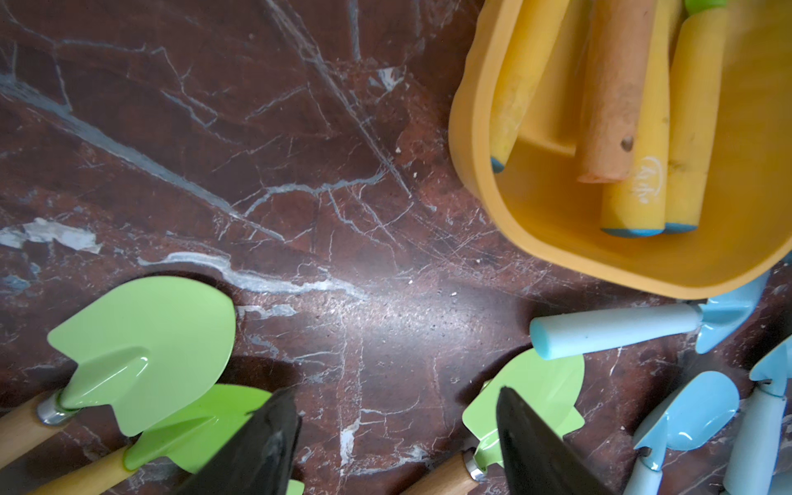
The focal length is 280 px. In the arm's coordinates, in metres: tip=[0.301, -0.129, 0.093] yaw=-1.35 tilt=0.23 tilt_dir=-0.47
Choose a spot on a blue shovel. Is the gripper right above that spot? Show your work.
Blue shovel: at (699, 408)
Where the gripper would land: (375, 291)
Offset right in the picture ≈ 0.264 m
Offset up in the picture ≈ -0.112 m
Picture right, in the arm's axes = (cos(yaw), sin(yaw)) = (cos(-1.35), sin(-1.35)) = (0.219, -0.976)
Picture up, in the arm's axes = (-sin(yaw), cos(yaw)) = (0.976, 0.219)
Move = offset right · picture right + offset up · picture up = 0.264 · (0.219, -0.976) + (-0.112) · (0.976, 0.219) = (-0.051, -0.282) m
Target = tip + move = (0.301, -0.129) + (-0.051, -0.282) = (0.250, -0.411) m
Length of the move = √((-0.051)² + (-0.282)²) = 0.287 m
Lined up (within 0.02 m)? 0.287 ≥ 0.02, so no
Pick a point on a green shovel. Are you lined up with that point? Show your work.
Green shovel: at (149, 341)
Where the gripper would land: (375, 291)
Offset right in the picture ≈ -0.133 m
Offset up in the picture ≈ -0.020 m
Picture right, in the arm's axes = (cos(yaw), sin(yaw)) = (cos(-1.35), sin(-1.35)) = (0.219, -0.976)
Picture up, in the arm's axes = (-sin(yaw), cos(yaw)) = (0.976, 0.219)
Move = offset right · picture right + offset up · picture up = -0.133 · (0.219, -0.976) + (-0.020) · (0.976, 0.219) = (-0.049, 0.125) m
Target = tip + move = (0.301, -0.129) + (-0.049, 0.125) = (0.252, -0.004) m
Length of the move = √((-0.049)² + 0.125²) = 0.134 m
Lined up (within 0.02 m)? 0.134 ≥ 0.02, so no
